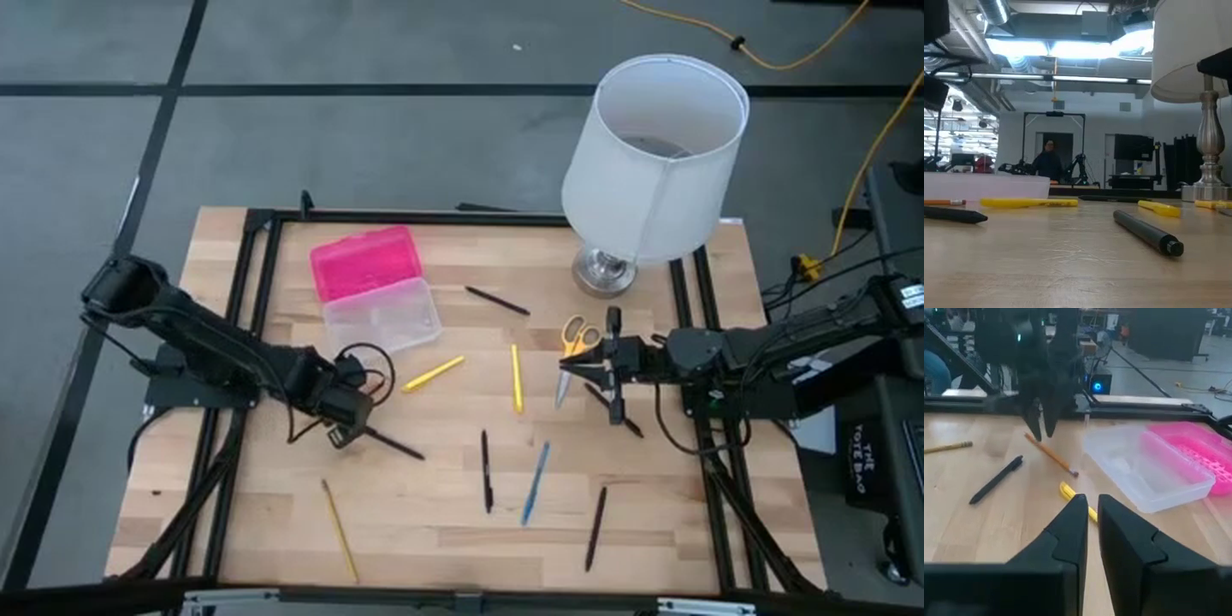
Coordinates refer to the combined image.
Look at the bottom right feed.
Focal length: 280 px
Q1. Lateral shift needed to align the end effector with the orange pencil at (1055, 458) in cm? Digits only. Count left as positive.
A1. 3.4

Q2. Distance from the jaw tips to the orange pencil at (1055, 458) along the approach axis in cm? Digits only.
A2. 37.4

